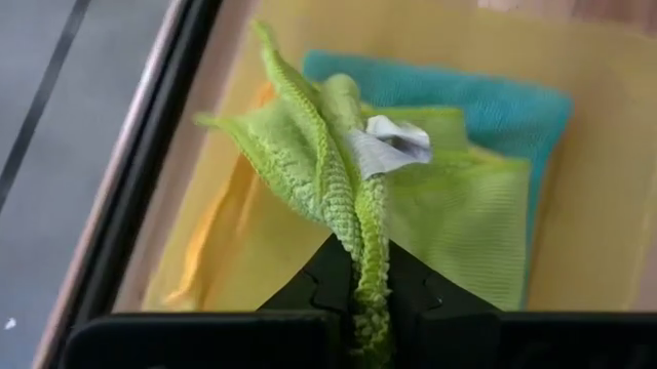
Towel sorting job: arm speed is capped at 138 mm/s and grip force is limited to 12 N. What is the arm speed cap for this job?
The arm speed is capped at 138 mm/s.
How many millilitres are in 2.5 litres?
There are 2,500 millilitres in 2.5 litres.
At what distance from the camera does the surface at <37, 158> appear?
1359mm
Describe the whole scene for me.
A black gripper holds a bunched lime green cloth with a pale tag on it. Below it, teal, green and orange cloths lie on a yellowish surface. A grey floor with a dark line shows at the left.
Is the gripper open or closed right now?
The gripper is closed, pinching a piece of cloth.
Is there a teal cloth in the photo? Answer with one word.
Yes
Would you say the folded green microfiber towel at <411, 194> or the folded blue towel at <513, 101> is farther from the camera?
the folded blue towel
